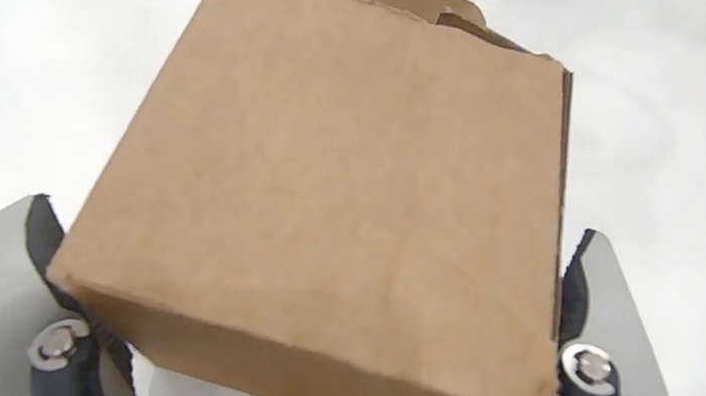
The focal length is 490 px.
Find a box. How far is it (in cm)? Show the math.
Pixel: (320, 216)
Opposite edges: (129, 125), (558, 256)
Size in pixels = √((558 − 129)² + (256 − 125)²) = 449 px
Actual size ≈ 7.9 cm
Distance = focal length × actual size / size in pixels = 490 × 7.9 / 449 = 8.6 cm
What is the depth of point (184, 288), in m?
0.074
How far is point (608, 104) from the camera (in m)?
0.217
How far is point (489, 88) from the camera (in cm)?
9.8
